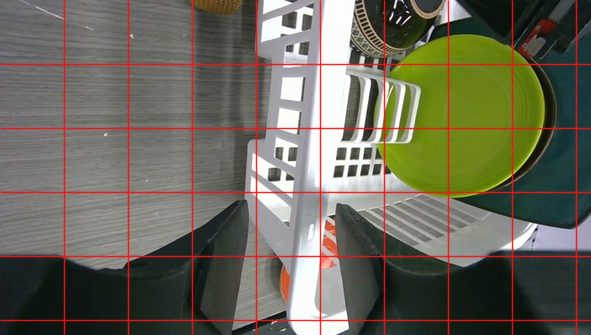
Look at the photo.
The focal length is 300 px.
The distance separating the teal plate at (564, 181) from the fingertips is 10.7 inches.
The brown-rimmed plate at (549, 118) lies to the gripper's right.
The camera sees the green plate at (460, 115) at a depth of 11.5 inches.
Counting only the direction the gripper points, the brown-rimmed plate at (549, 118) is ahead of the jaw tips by 4.5 inches.
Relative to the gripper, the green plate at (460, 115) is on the right.
